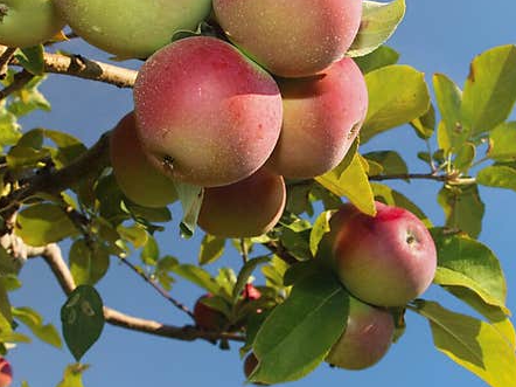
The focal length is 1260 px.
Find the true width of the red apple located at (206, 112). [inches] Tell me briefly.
I'd put it at 2.4 in.

